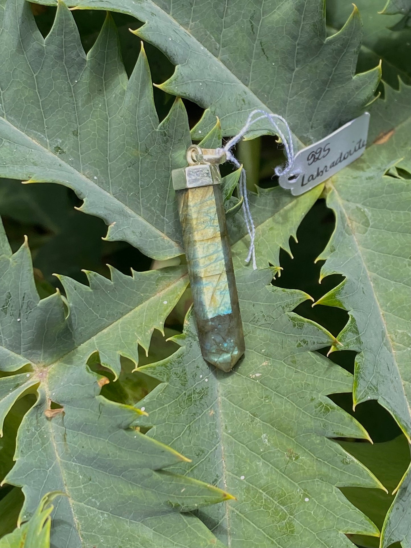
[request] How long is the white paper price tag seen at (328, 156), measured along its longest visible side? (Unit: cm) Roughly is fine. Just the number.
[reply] 3
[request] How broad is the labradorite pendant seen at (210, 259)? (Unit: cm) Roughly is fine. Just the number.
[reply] 1
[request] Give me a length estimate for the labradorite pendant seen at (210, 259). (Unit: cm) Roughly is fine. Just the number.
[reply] 5
